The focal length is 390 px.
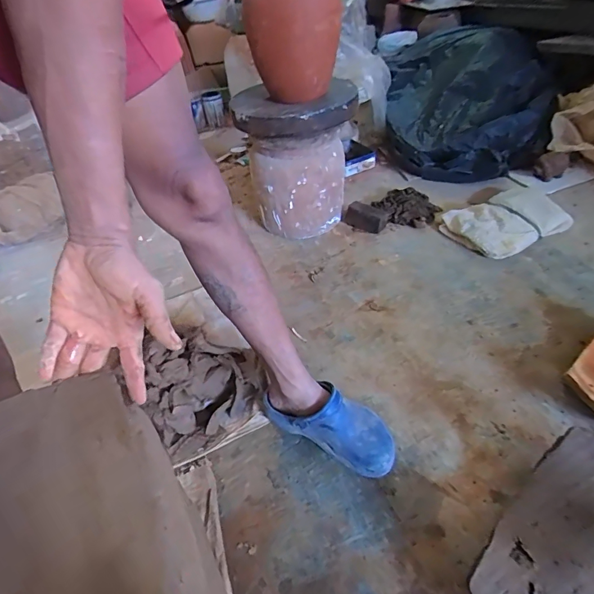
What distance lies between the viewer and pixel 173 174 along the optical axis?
0.46m

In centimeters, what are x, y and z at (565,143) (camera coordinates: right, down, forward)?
(83.8, -48.1, 122.0)

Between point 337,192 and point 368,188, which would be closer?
point 337,192

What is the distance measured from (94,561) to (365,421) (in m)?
0.50

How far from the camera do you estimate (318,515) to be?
0.64 m

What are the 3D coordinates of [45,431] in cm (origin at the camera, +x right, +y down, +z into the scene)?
(-21.3, 11.4, 33.1)

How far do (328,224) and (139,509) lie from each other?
0.99m

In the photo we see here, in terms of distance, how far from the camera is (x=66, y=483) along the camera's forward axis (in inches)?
11.76

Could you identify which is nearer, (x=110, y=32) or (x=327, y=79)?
(x=110, y=32)

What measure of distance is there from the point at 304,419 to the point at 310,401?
0.106 feet

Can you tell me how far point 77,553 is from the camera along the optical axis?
0.27 metres

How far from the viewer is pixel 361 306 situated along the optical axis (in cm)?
96.9

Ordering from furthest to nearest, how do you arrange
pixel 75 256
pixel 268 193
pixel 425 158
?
pixel 425 158
pixel 268 193
pixel 75 256

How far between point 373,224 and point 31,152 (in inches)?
48.04

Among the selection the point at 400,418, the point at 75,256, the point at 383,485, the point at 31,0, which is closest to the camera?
the point at 31,0

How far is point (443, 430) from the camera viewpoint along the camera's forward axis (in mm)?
719

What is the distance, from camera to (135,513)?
0.930ft

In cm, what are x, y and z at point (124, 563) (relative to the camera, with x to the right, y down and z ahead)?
(-11.5, 17.9, 26.1)

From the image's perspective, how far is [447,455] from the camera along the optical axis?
2.231 feet

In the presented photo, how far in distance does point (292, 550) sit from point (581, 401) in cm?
58.0

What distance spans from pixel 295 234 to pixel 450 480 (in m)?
0.76

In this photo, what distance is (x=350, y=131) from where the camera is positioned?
157.0cm

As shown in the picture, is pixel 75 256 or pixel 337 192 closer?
pixel 75 256
